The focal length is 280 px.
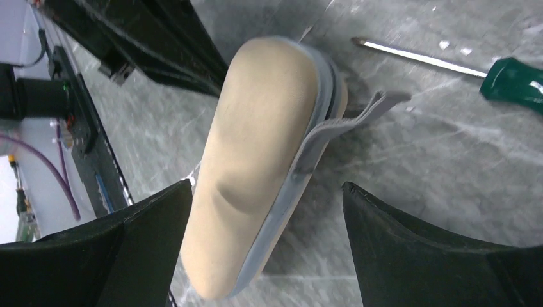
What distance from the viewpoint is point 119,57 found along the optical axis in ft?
0.624

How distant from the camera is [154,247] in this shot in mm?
104

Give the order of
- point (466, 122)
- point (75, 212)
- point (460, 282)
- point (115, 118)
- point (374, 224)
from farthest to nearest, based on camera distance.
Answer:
point (75, 212) → point (115, 118) → point (466, 122) → point (374, 224) → point (460, 282)

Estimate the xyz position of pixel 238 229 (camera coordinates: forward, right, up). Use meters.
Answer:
(0.164, -0.022, -0.046)

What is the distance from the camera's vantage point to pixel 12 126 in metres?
0.394

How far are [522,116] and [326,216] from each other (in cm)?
11.9

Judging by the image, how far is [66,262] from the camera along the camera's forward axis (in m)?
0.061

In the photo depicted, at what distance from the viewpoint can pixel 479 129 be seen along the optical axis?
0.135m

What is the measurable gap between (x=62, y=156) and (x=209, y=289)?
1.642 ft

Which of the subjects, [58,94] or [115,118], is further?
[58,94]

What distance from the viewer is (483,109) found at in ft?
0.438

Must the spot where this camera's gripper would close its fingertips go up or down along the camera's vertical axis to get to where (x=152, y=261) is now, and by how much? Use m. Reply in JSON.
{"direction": "down", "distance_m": 0.022}

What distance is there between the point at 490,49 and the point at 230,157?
5.48 inches

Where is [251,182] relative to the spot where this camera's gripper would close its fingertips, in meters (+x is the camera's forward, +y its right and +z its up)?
(0.002, -0.008, 0.002)

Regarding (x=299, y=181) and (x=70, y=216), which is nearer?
(x=299, y=181)

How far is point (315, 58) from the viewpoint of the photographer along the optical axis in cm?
13.9

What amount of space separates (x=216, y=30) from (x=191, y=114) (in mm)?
82

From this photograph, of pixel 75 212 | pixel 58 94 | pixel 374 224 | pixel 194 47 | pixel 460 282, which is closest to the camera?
pixel 460 282

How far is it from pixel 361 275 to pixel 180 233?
8.3 centimetres

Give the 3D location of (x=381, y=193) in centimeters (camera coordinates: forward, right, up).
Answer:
(16.8, 6.3, -2.5)

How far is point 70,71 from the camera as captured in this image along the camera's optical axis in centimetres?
45.0

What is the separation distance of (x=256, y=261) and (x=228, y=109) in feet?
0.324

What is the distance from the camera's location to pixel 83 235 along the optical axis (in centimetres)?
7.5

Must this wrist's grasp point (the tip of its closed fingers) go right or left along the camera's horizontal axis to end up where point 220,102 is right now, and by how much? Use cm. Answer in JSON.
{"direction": "left", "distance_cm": 2.7}

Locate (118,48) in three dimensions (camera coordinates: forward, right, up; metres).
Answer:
(0.169, -0.097, 0.063)

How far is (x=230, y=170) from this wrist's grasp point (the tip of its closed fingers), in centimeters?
2.3

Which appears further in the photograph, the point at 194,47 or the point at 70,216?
the point at 70,216
